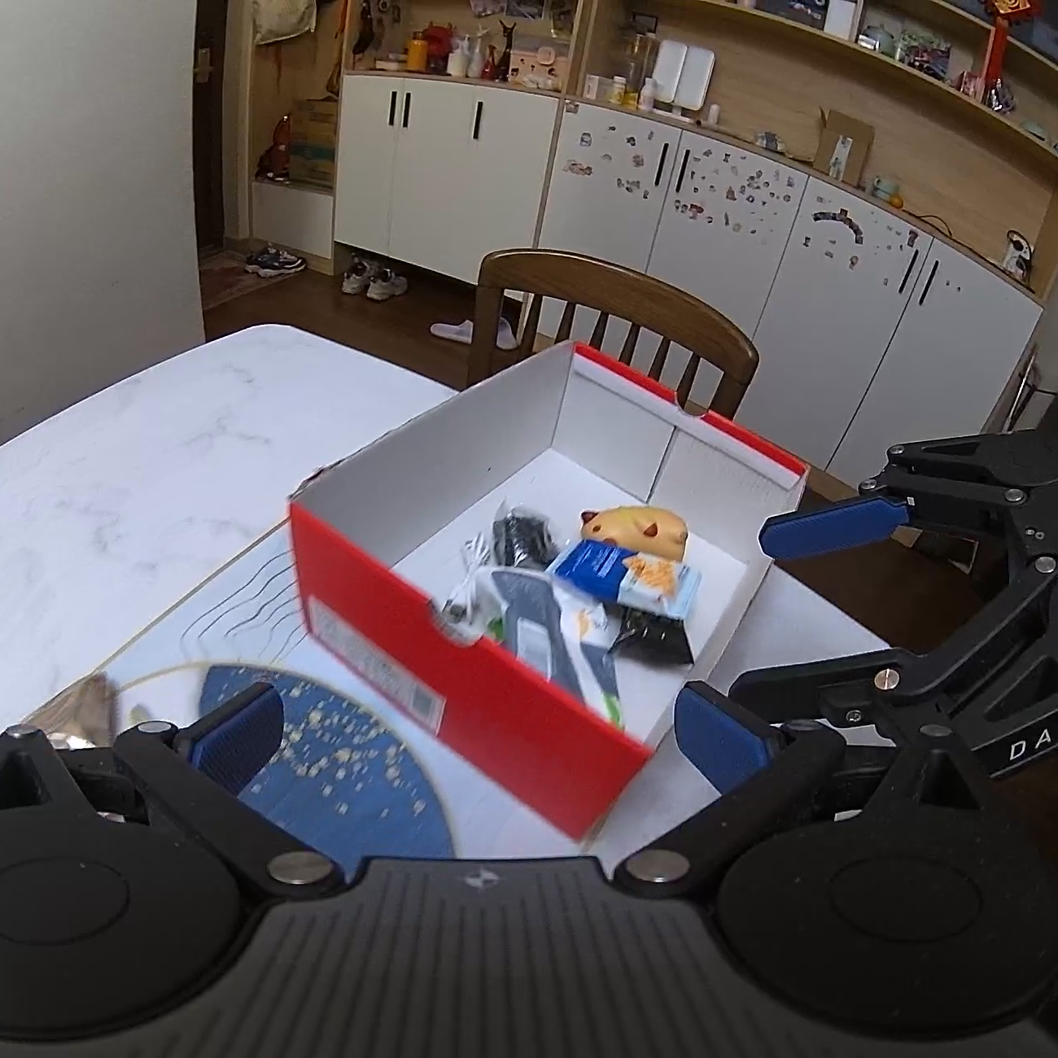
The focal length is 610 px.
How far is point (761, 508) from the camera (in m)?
0.43
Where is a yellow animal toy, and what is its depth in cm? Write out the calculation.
Pixel: (637, 530)
Edges: (583, 513), (687, 540)
Size in pixels = sqrt((687 - 583)**2 + (540 - 513)**2) = 107 px
True size ~ 7.7 cm
Depth = focal length * true size / size in pixels = 610 * 7.7 / 107 = 43.9 cm
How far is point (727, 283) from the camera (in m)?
1.67
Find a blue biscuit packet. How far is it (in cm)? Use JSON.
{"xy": [621, 574], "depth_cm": 37.7}
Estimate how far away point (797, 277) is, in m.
1.53
